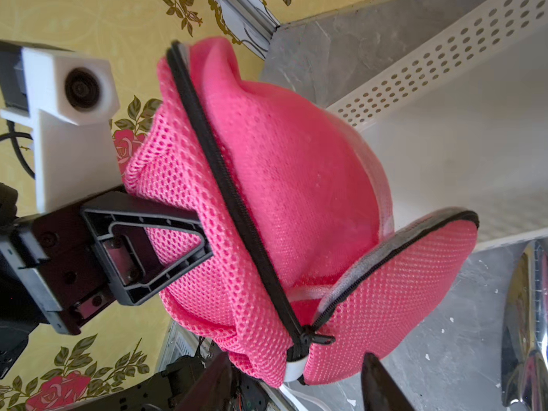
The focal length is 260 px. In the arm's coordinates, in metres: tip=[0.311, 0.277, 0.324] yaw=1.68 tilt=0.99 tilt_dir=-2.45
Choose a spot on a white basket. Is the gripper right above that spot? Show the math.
White basket: pixel (506, 123)
Spot straight below the gripper: (373, 346)
Offset right in the image ≈ 0.094 m
Offset up in the image ≈ 0.226 m
Image right, in the arm's axes = (cos(yaw), sin(yaw)) = (cos(1.68), sin(1.68)) = (-0.109, 0.994)
Image up, in the arm's axes = (-sin(yaw), cos(yaw)) = (-0.994, -0.109)
Move = offset right × image right + offset up × image up = 0.094 × (-0.109, 0.994) + 0.226 × (-0.994, -0.109) = (-0.235, 0.069) m
New position = tip + move = (0.311, 0.277) + (-0.235, 0.069) = (0.076, 0.346) m
Distance to move = √((-0.235)² + 0.069²) = 0.245 m
Lined up (within 0.02 m)? 0.245 ≥ 0.02, so no
